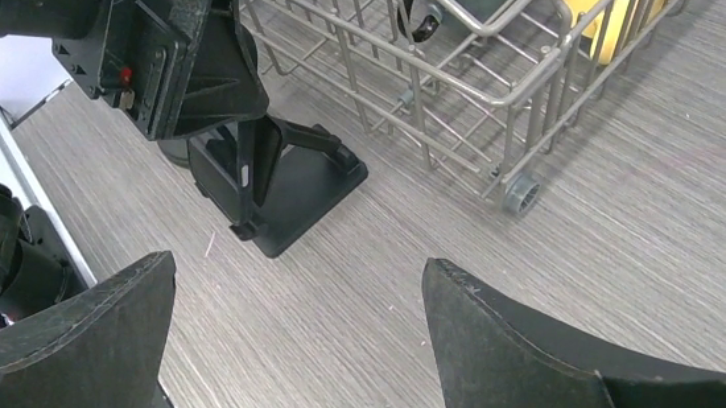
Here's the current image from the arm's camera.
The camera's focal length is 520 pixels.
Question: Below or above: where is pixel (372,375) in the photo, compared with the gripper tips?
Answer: Below.

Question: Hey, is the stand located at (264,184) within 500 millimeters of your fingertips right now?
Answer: Yes.

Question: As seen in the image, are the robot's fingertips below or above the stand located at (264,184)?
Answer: Below.

